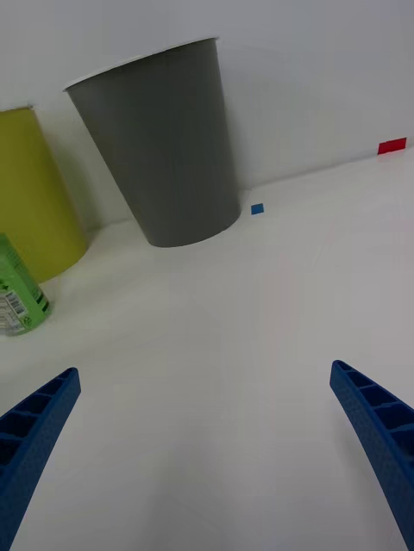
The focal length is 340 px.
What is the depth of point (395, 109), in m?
0.535
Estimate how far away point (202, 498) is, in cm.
18.6
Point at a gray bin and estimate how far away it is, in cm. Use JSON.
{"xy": [166, 134], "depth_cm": 39.4}
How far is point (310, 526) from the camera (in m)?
0.162
